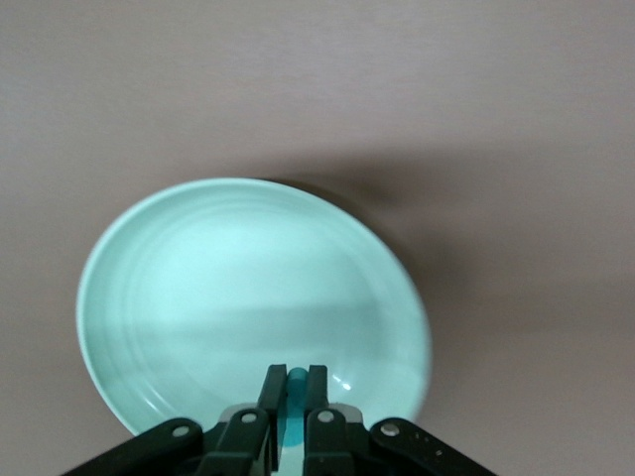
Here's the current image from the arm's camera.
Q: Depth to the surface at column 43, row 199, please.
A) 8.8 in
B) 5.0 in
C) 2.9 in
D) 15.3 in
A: A)
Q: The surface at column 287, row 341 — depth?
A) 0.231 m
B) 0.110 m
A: A)
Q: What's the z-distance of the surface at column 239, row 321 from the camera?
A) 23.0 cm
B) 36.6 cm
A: A)
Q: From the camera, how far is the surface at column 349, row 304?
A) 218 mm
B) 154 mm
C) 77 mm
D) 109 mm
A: A)
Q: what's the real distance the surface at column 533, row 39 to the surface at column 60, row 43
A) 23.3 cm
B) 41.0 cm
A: A)
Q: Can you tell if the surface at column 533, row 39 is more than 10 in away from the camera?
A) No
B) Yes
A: A)
